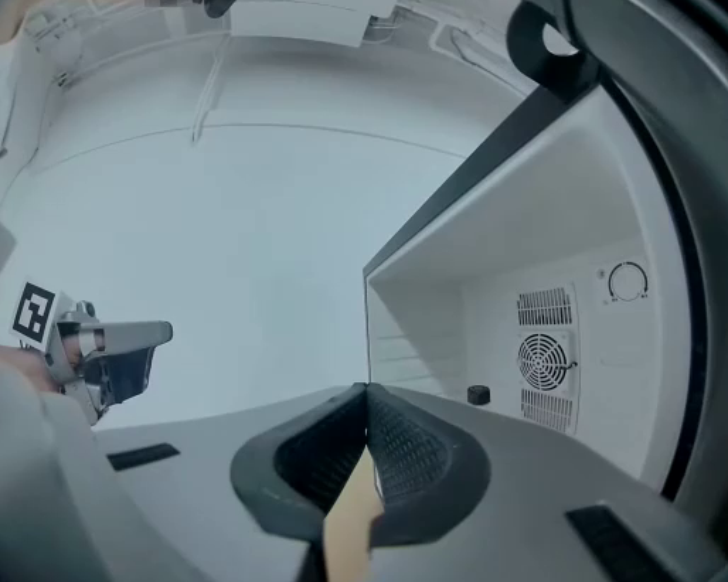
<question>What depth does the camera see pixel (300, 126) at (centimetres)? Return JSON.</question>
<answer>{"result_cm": 91.4}</answer>
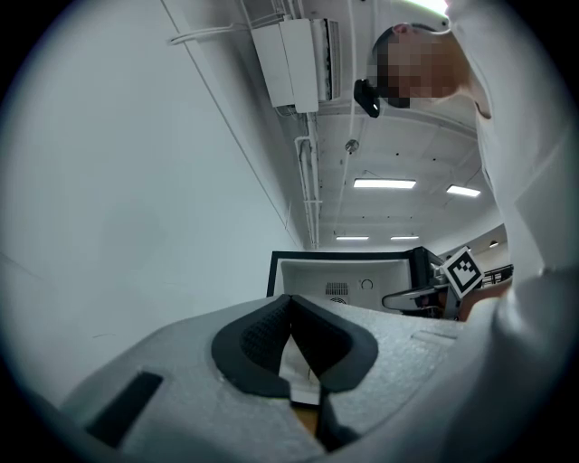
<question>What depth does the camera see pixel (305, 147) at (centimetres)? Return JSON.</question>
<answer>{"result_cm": 168.8}</answer>
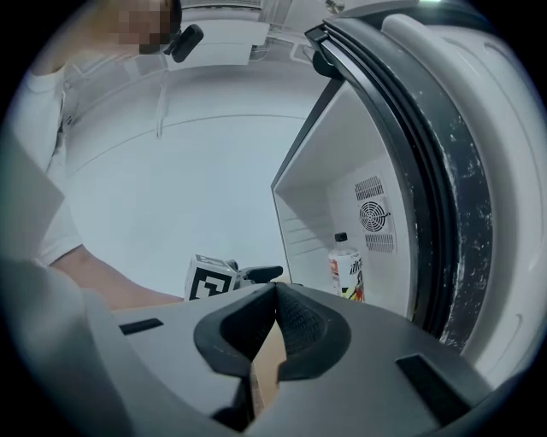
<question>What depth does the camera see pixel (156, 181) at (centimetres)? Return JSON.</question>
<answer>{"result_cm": 75.2}</answer>
